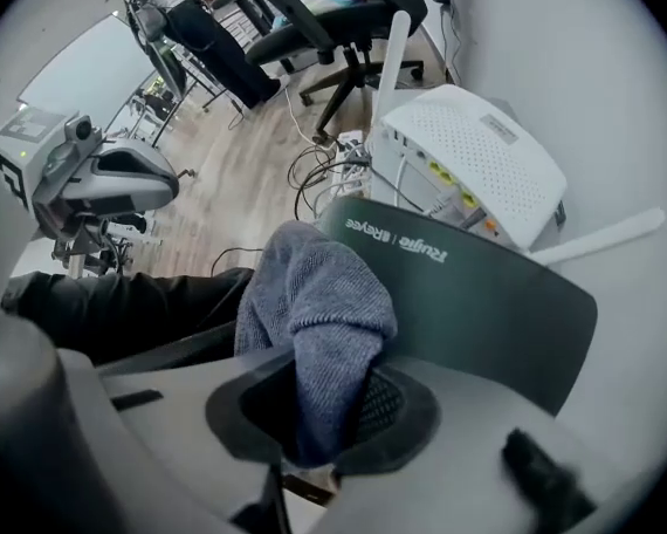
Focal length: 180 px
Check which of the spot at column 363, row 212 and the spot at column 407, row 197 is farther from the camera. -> the spot at column 407, row 197
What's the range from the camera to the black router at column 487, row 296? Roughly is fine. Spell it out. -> ninety-one millimetres
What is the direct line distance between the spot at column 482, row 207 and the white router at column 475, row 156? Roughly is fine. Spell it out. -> forty-seven millimetres
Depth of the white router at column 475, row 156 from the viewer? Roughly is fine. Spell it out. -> one hundred eleven millimetres
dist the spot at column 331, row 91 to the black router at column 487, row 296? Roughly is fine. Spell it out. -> one thousand two hundred two millimetres
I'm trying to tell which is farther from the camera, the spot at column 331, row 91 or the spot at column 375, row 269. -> the spot at column 331, row 91
